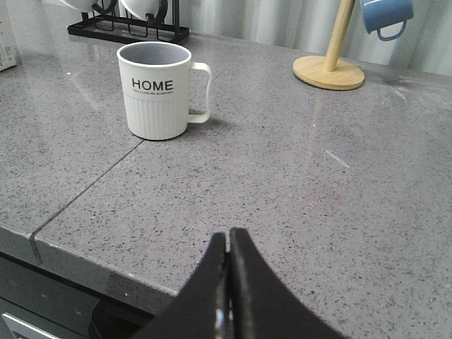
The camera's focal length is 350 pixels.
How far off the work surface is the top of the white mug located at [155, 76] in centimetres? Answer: 9.7cm.
